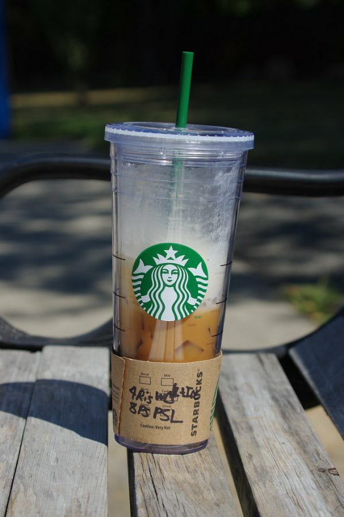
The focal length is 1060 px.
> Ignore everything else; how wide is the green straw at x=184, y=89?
0.007 metres
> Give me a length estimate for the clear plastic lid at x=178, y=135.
0.100 metres
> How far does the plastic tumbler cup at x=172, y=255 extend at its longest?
0.222 metres
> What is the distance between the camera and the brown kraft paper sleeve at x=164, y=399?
0.743 metres
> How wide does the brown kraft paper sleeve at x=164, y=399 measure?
0.072 metres
